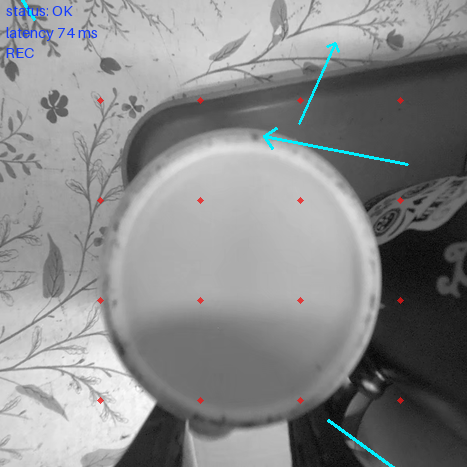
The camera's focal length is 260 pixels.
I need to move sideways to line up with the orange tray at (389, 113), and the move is 9.5 cm to the right.
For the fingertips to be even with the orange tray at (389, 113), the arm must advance 11.0 cm.
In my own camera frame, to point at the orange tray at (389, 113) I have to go up.
